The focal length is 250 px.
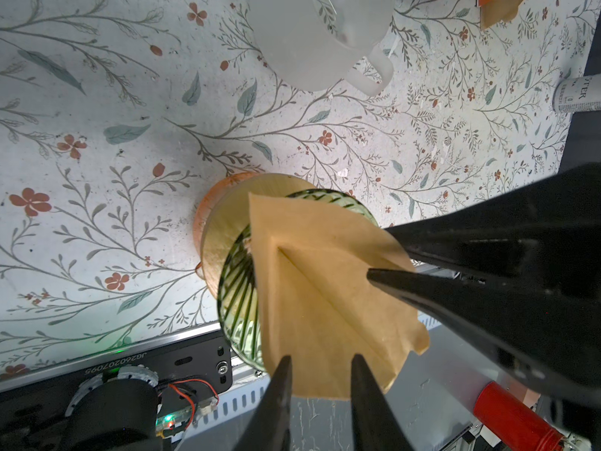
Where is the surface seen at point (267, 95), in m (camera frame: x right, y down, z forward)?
(-0.030, -0.116, 0.245)

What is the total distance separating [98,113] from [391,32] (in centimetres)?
29.6

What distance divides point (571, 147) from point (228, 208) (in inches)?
32.73

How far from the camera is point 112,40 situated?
194mm

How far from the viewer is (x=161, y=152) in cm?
22.2

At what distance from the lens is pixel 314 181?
0.944ft

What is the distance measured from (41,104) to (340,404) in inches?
18.39

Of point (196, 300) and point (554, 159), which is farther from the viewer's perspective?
point (554, 159)

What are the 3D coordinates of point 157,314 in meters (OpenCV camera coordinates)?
(-0.134, 0.079, 0.253)

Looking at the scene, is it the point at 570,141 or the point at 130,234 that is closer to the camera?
the point at 130,234

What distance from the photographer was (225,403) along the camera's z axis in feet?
1.010

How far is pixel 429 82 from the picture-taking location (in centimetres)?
32.2

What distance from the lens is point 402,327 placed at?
125mm

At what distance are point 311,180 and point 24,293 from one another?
9.93 inches

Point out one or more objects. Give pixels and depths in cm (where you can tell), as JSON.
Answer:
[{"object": "coffee filter", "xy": [323, 281]}, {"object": "green dripper", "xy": [239, 281], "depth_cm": 11.7}]

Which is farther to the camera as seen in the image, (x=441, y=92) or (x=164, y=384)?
(x=441, y=92)

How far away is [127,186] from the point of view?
0.717 ft

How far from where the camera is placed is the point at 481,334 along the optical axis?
0.078 m
